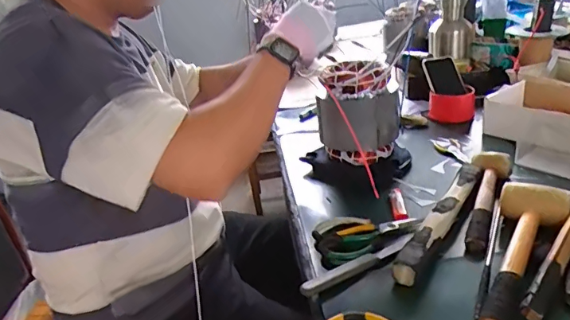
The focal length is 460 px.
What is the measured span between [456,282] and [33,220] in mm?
620

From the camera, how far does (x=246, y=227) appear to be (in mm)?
1133

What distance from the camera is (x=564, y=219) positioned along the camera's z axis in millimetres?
629

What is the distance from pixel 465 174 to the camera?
0.776m

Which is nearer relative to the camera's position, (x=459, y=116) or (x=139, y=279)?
(x=139, y=279)

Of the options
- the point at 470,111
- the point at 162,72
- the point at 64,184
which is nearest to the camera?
the point at 64,184

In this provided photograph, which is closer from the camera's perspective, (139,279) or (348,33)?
(139,279)

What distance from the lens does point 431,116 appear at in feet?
3.634

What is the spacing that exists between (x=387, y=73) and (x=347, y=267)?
1.234 ft

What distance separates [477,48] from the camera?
1.342 meters

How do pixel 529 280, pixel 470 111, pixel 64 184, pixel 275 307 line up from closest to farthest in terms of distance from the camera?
1. pixel 529 280
2. pixel 64 184
3. pixel 275 307
4. pixel 470 111

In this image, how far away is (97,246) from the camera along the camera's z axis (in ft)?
2.382

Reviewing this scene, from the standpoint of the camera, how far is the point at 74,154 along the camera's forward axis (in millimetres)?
582

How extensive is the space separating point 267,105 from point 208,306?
1.282 ft

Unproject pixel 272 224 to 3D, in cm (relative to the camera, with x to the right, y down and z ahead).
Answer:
(-3.1, 16.1, 116.4)

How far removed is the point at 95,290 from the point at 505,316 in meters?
0.606

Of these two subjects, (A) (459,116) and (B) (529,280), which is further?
(A) (459,116)

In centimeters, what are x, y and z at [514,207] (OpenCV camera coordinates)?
(33.0, 6.8, 66.5)

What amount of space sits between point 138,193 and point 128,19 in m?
0.335

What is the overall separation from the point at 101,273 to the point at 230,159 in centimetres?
30.7

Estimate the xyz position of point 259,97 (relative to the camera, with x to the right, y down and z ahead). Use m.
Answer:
(-0.034, -0.084, 0.623)

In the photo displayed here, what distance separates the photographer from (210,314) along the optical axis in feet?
2.668

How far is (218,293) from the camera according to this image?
2.727 feet
